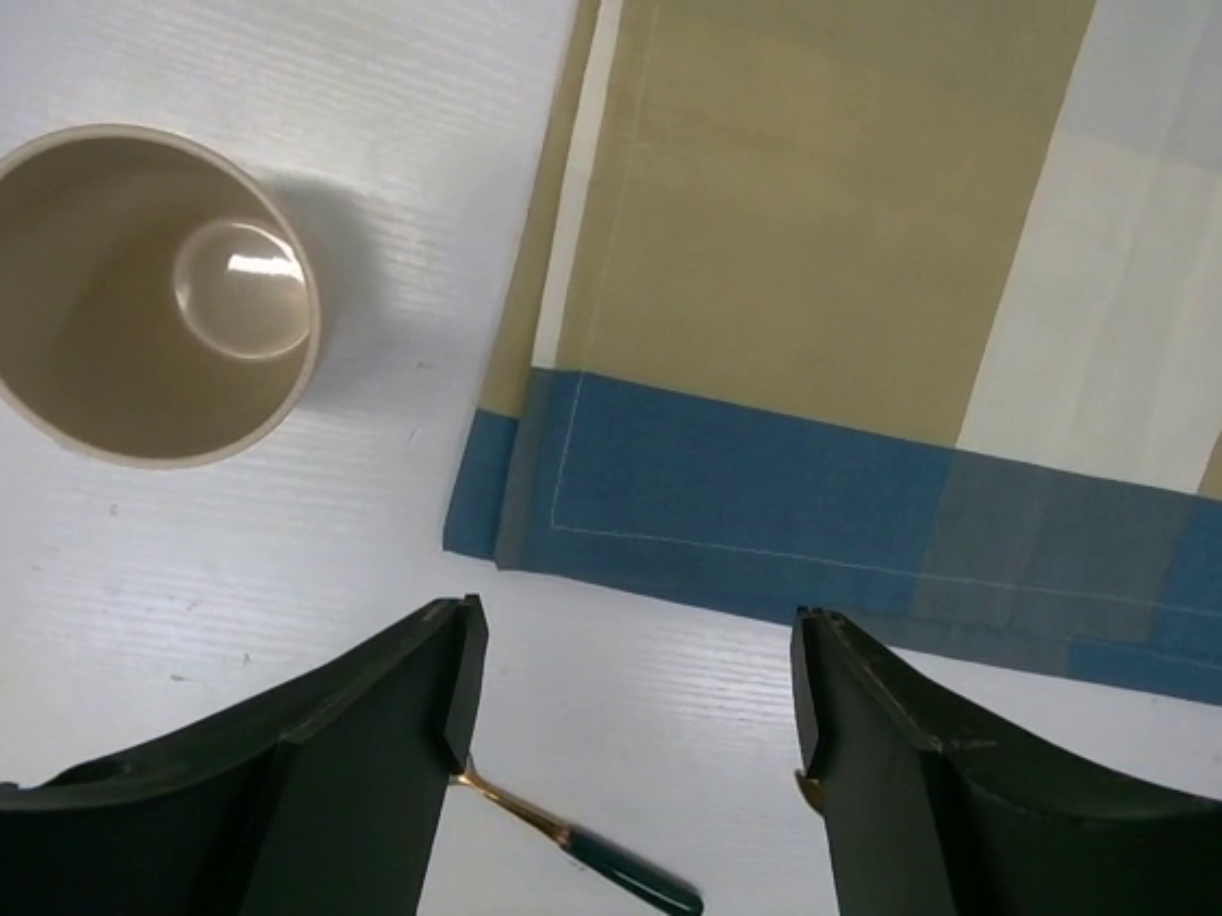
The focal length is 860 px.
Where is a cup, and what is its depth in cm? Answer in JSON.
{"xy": [148, 326], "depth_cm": 27.7}
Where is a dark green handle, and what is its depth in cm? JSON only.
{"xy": [645, 880], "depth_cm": 39.6}
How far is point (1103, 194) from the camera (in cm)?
34.8
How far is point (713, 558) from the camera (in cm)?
36.0
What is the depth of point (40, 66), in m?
0.262
